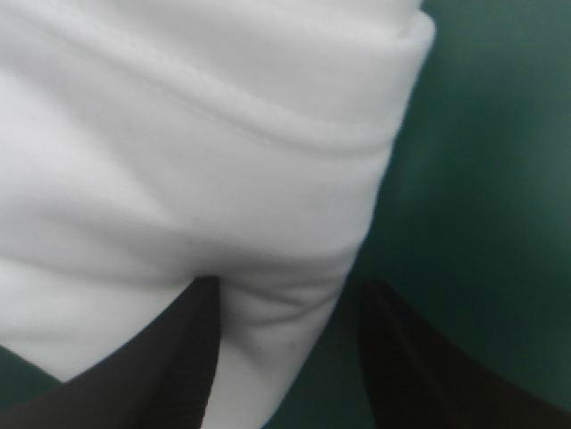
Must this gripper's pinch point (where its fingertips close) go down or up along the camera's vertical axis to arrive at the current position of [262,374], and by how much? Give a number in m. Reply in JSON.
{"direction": "down", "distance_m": 0.023}

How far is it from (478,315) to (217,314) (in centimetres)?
6.9

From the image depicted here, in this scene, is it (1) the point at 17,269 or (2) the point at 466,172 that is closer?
(2) the point at 466,172

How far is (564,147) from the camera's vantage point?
0.340 ft

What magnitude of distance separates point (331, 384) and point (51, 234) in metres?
0.093

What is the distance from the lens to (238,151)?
0.357 feet

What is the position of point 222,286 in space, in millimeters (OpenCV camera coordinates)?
(-17, 26, 124)

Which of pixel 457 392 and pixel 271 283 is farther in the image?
pixel 271 283

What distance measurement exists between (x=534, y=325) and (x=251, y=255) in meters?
0.074

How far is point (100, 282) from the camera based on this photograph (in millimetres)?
130

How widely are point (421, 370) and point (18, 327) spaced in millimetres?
121

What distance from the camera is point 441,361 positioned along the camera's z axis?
0.080 meters

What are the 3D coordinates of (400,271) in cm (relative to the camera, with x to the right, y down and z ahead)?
(3.2, 2.1, 12.2)

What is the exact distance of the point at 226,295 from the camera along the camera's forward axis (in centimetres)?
12.5

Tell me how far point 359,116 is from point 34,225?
9.3cm

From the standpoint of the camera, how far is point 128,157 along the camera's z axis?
4.57 inches

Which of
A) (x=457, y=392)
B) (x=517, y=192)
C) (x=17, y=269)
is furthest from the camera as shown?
(x=17, y=269)

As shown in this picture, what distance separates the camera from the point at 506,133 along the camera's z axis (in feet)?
0.351

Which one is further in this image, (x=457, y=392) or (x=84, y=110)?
(x=84, y=110)

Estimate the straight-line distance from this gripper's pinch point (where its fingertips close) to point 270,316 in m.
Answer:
0.007

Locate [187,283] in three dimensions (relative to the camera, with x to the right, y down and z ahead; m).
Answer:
(-0.028, 0.026, 0.127)

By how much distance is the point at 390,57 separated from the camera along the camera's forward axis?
9.9cm

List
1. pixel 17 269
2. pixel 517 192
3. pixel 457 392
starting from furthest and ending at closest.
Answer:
pixel 17 269 → pixel 517 192 → pixel 457 392

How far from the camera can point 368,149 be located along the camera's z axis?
10.6 centimetres

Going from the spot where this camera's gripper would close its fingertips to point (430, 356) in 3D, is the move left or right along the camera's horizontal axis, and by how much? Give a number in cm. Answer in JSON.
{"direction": "right", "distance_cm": 2.5}

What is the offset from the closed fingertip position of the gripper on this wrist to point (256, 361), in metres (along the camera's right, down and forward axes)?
(-0.010, 0.019, 0.012)
